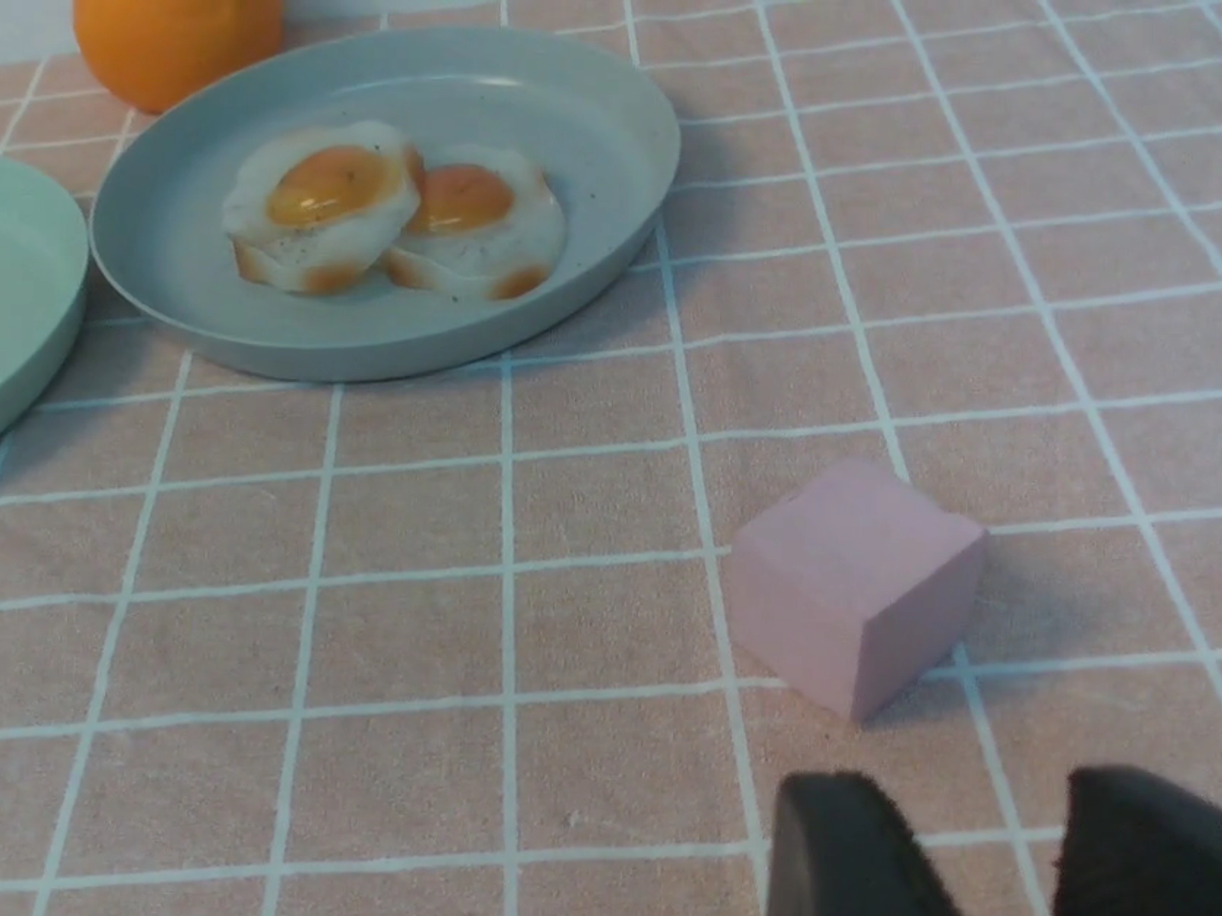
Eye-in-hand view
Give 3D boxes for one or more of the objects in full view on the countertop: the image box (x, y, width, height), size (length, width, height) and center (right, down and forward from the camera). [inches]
- pink cube: [724, 459, 262, 262], [1.5, 1.4, 1.4], [1.9, 1.2, 11.0] in

